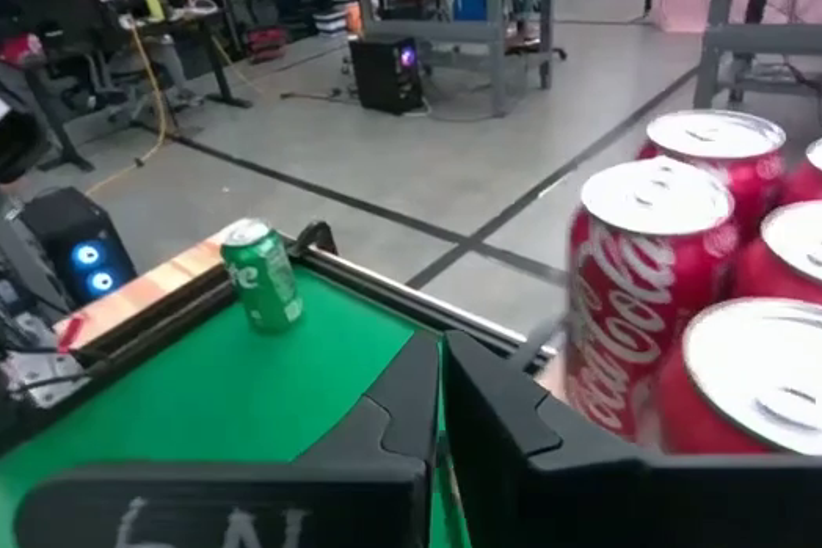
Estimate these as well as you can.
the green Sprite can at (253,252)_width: 5.9 cm
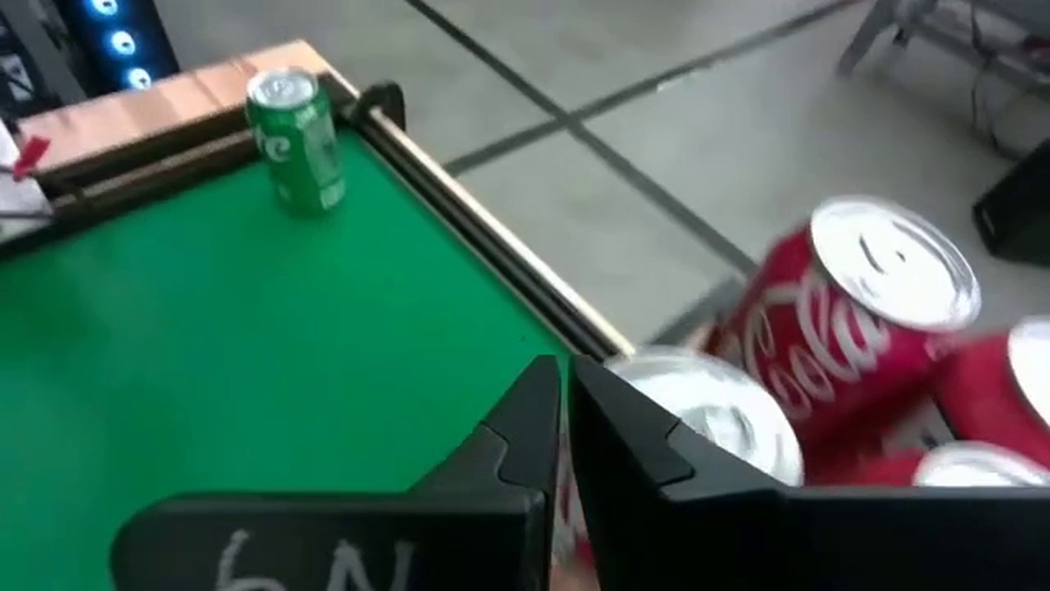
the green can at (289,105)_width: 6.0 cm
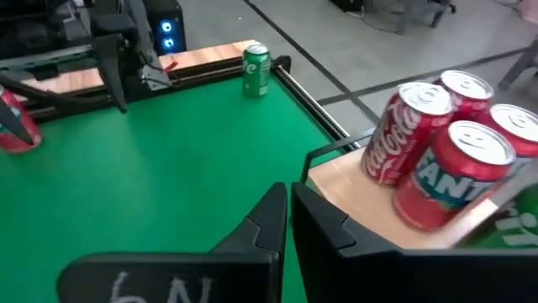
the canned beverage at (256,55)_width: 6.1 cm
